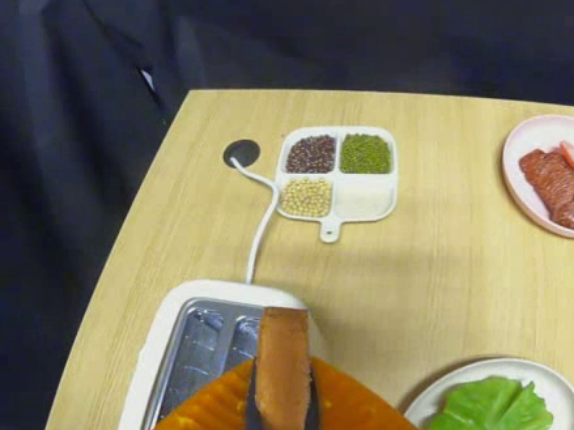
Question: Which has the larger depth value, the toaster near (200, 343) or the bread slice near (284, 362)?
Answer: the toaster

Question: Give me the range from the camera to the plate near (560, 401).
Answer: 335 mm

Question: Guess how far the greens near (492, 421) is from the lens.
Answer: 335 mm

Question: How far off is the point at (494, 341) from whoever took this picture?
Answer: 408 mm

